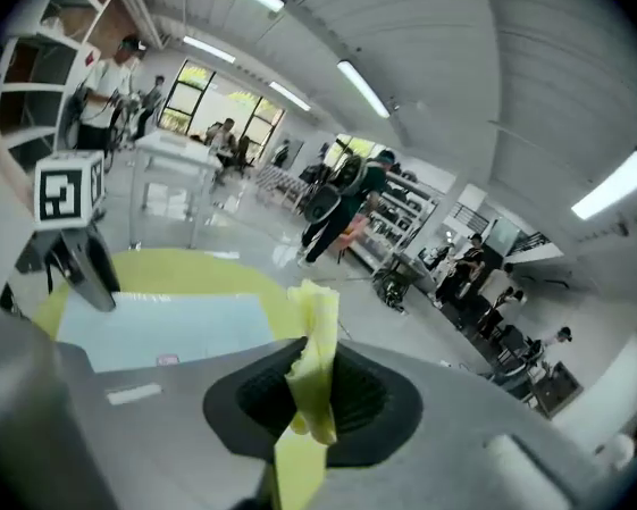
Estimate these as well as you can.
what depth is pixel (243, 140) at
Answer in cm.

375.1 cm.

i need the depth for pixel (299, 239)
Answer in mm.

It's roughly 2766 mm from the lens.

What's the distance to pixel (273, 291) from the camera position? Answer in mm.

Approximately 445 mm.

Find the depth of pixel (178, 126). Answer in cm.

It's 334.6 cm away.

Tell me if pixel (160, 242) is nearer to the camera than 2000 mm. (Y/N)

Y

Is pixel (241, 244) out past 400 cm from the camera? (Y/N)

N

